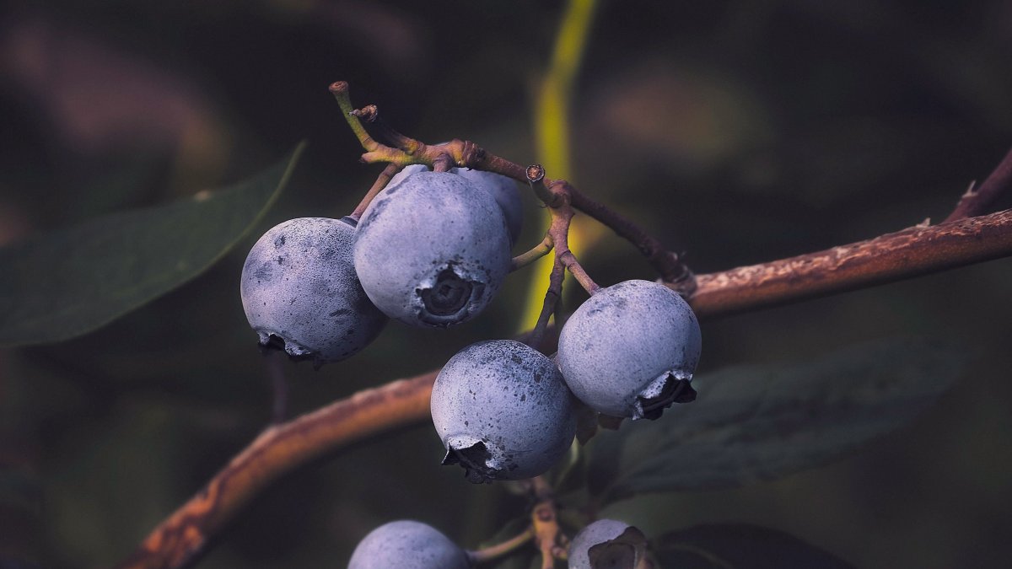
How wide is the cluster of blueberries at (447, 287) where the fingers would close on it?
[A] 23 millimetres [B] 40 millimetres [C] 72 millimetres [D] 13 millimetres

B

Jaw opening for the blueberry at (432, 249), in mm?

13 millimetres

Camera-wise, the blurred green leaf at (772, 418) or the blueberry at (432, 249), which is closer?
[A] the blueberry [B] the blurred green leaf

A

Width across the thin twig at (641, 243), please. Use mm.

2 millimetres

How far from the camera would you say the thin twig at (641, 243) is?
[A] 212 millimetres [B] 128 millimetres

B

How far from the thin twig at (641, 243) is the green stem at (501, 548)?
[A] 73 millimetres [B] 20 millimetres [C] 38 millimetres

C

